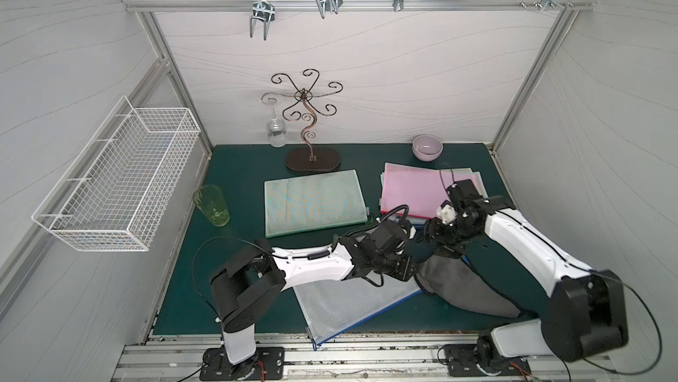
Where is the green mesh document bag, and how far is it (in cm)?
(324, 201), 103.5 cm
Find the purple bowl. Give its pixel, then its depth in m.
(426, 147), 1.197 m
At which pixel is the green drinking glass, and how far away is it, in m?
(209, 199), 0.963 m
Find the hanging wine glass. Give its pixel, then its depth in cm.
(276, 127), 98.0 cm
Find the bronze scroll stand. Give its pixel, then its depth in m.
(309, 158), 1.177 m
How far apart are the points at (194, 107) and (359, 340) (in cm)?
94.9
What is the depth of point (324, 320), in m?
0.809
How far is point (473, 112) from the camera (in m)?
1.156
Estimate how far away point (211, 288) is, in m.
0.500
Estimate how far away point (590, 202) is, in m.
0.804
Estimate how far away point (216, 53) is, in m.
0.959
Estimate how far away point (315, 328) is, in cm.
80.3
